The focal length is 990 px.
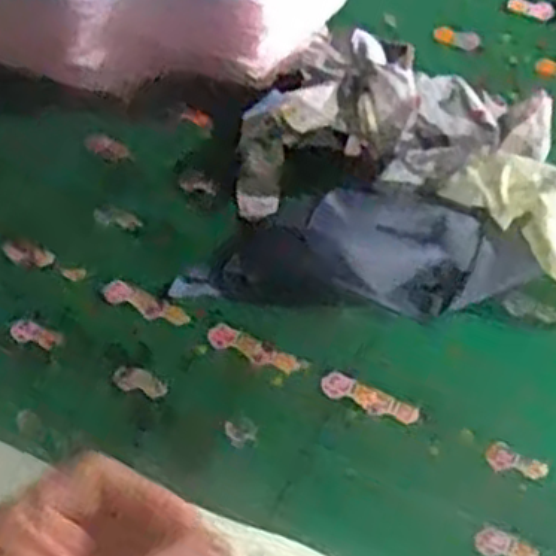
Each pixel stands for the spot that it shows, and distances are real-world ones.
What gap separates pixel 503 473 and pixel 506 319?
0.101 metres

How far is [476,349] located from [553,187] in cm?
10.9

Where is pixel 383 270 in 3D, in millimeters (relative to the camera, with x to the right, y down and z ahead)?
(65, -4, 622)

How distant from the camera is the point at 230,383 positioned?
1.949ft

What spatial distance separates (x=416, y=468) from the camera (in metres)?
0.563

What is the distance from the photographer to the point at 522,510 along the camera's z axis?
0.548m

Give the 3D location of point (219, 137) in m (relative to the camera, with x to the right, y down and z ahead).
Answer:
(-0.042, -0.097, 0.706)

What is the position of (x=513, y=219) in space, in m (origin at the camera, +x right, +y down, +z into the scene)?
(0.144, -0.034, 0.626)

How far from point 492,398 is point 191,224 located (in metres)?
0.224

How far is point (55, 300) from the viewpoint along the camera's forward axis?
2.059 ft

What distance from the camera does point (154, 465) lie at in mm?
562

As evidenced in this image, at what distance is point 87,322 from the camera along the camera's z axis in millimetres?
617

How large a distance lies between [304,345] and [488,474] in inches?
5.24

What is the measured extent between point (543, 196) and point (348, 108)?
0.134m

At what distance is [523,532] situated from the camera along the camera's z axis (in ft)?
1.774

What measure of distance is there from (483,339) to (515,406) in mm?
48

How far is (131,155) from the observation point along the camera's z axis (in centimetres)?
70.1

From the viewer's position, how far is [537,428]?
57.7 cm
